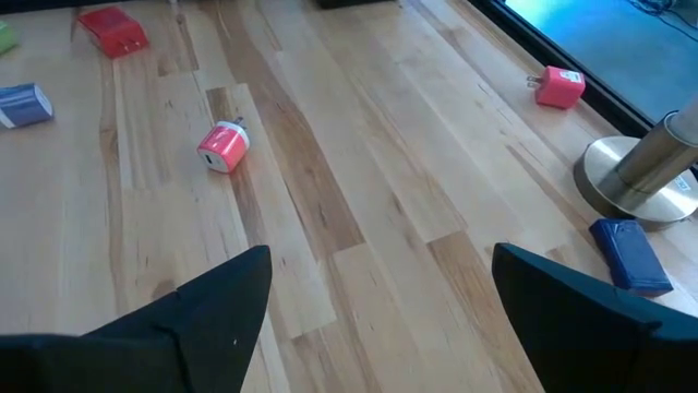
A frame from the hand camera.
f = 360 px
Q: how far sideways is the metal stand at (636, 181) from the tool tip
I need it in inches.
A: Right: 9 inches.
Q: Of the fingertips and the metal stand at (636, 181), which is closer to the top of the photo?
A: The metal stand at (636, 181).
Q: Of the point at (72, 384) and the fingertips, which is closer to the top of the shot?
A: The fingertips.
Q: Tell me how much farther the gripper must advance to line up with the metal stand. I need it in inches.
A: Roughly 8 inches.
